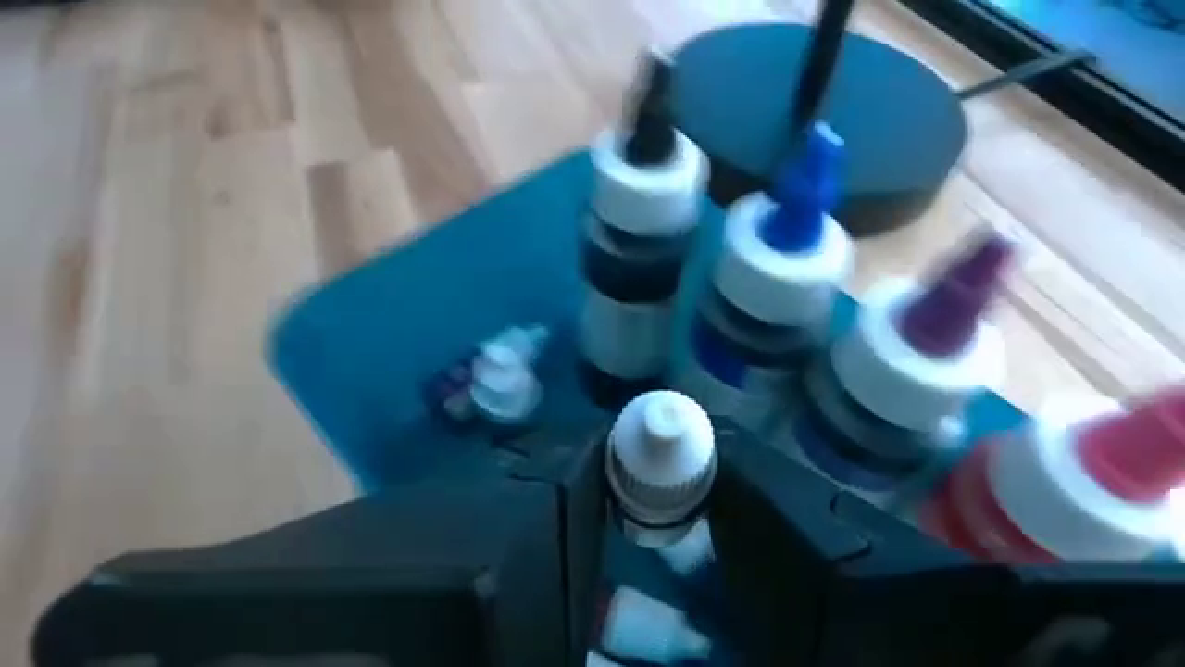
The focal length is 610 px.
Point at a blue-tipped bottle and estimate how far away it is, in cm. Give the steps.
Pixel: (760, 327)
Endpoints: (723, 254), (834, 294)
Apparent span = sqrt((834 - 723)^2 + (294 - 254)^2) = 118 px
Actual span ≈ 2.5 cm
Distance = focal length * actual span / apparent span = 610 * 2.5 / 118 = 12.9 cm
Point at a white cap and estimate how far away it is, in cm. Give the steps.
Pixel: (660, 453)
Endpoints: (661, 391), (661, 525)
Apparent span = 525 - 391 = 134 px
Actual span ≈ 2.0 cm
Distance = focal length * actual span / apparent span = 610 * 2.0 / 134 = 9.1 cm
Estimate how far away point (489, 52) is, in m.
0.36
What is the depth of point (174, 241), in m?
0.26
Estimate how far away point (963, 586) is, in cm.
4.0
